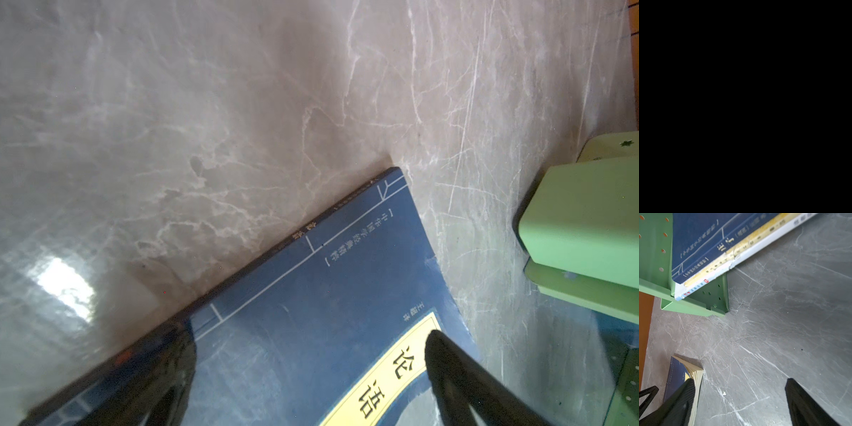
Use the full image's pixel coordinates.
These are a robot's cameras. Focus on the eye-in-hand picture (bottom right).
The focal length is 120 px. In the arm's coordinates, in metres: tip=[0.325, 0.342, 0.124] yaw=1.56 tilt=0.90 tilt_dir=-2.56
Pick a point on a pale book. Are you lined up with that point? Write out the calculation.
Pale book: pixel (757, 244)
Spot straight below the gripper: (782, 368)
Offset right in the picture ≈ 0.029 m, after correcting for the viewing angle (in raw pixels, the point is left of the landing spot)
Offset up in the picture ≈ 0.091 m
Picture right, in the arm's axes = (cos(yaw), sin(yaw)) = (cos(1.56), sin(1.56)) = (0.011, 1.000)
Picture up, in the arm's axes = (-sin(yaw), cos(yaw)) = (-1.000, 0.011)
Move = offset right × picture right + offset up × picture up = 0.029 × (0.011, 1.000) + 0.091 × (-1.000, 0.011) = (-0.091, 0.030) m
Target = tip + move = (0.325, 0.342) + (-0.091, 0.030) = (0.234, 0.372) m
Distance to move = √((-0.091)² + 0.030²) = 0.096 m
Lined up (within 0.02 m)? 0.096 ≥ 0.02, so no
